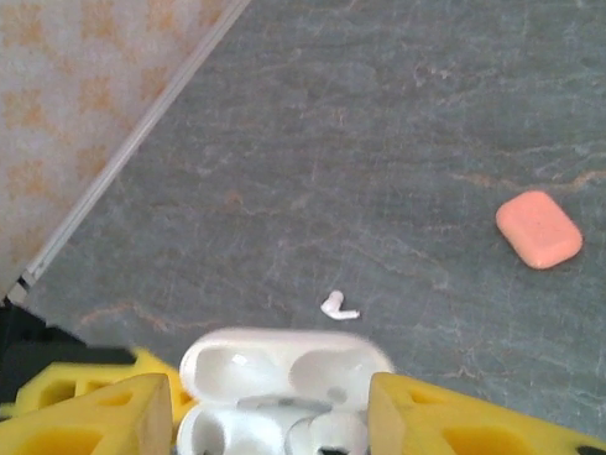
Q1. Answer right or left: which side of the earbud is the gripper on in the image? Format: JSON
A1. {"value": "left"}

Q2. From the camera's view, is the white pebble-shaped plastic charging case at (234,369) positioned to the right of the gripper? Format: JSON
A2. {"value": false}

